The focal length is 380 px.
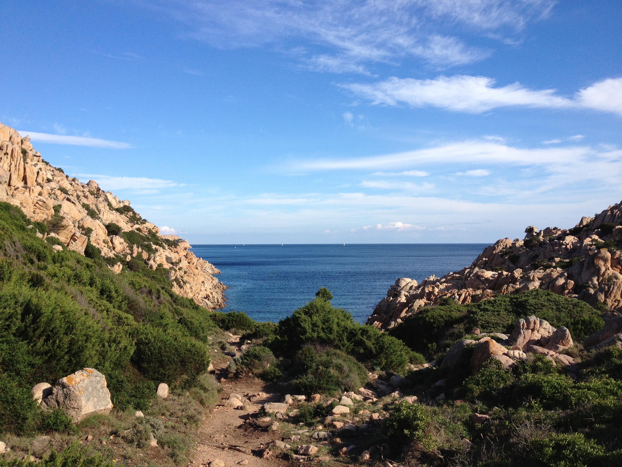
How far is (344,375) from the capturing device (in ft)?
46.2

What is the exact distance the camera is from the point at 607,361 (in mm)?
10664

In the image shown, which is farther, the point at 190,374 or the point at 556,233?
the point at 556,233

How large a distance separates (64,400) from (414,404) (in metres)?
7.64

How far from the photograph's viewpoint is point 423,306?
3150 cm

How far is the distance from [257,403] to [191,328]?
360 inches

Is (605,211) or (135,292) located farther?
(605,211)

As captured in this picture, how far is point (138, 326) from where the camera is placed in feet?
44.5

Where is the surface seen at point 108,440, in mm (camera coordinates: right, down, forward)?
(-3976, 4047, 7473)

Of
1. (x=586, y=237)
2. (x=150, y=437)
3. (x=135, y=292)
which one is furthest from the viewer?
(x=586, y=237)

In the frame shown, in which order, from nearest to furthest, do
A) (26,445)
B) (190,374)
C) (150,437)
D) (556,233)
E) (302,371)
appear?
(26,445)
(150,437)
(190,374)
(302,371)
(556,233)

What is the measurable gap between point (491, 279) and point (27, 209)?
37.1m

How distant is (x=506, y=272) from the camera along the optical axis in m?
35.0

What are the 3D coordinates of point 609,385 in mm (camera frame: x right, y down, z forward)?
(7139, 3630, 9109)

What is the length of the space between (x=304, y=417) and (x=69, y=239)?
24402 mm

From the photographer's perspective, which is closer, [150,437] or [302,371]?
[150,437]

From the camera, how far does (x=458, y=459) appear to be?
727 centimetres

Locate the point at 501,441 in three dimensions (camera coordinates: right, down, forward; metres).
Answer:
(3.81, 4.17, 7.64)

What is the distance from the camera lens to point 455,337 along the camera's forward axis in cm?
2044

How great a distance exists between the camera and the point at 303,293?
66500mm

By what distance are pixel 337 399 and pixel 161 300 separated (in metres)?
17.7

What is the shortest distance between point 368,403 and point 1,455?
9447 mm

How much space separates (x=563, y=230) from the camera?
169 ft
